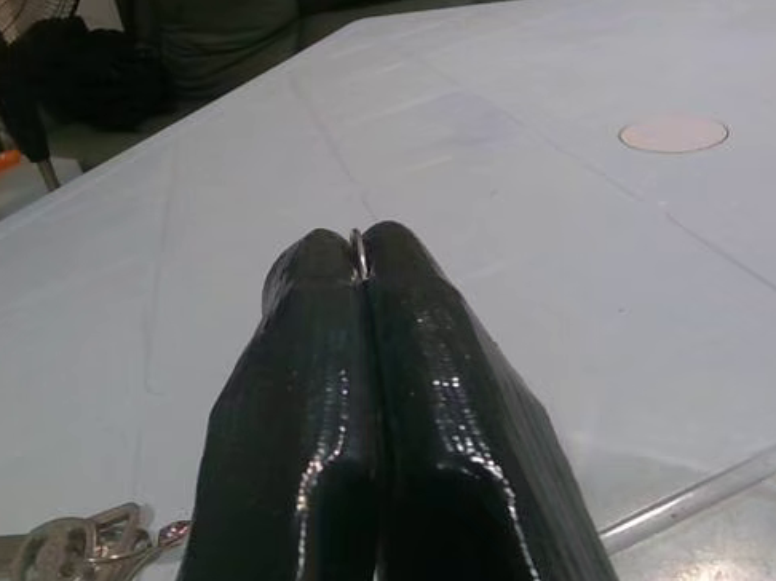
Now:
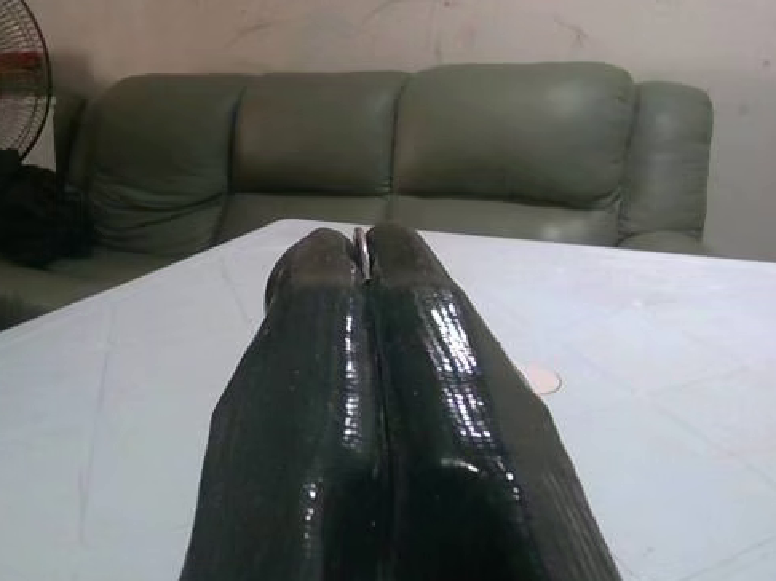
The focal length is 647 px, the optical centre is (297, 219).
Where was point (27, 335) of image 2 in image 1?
[86, 187]
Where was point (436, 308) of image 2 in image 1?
on the gripper
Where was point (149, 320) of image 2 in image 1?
[211, 149]
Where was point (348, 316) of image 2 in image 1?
on the gripper
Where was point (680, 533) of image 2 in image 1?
out of view
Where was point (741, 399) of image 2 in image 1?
out of view
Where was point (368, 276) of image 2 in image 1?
on the gripper
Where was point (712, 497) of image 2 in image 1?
out of view
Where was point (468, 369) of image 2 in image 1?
on the gripper
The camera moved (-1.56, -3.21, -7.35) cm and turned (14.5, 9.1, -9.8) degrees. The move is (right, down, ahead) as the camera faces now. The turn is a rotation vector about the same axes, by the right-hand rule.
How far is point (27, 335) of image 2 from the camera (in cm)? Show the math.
In image 1: (86, 187)
Lens distortion: small
Corrected for the turn = (86, 187) rotated by (-14.5, -9.1, 9.8) degrees = (-44, 307)
Shift in x = -44 − 27 = -71 px
Pixels from centre = -44 − 297 = -341 px
Depth = (focal length × move right − pixels from centre × move ahead) / shift = (647 × (-1.56) − (-341) × (-7.35)) / (-71) = (-1009.32 − 2506.35) / (-71) = -3515.67 / (-71) = 49.5 cm
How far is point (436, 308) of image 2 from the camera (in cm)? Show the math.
In image 1: it moves with the camera, so can't triangulate
Depth by eye ≈ 7.1 cm
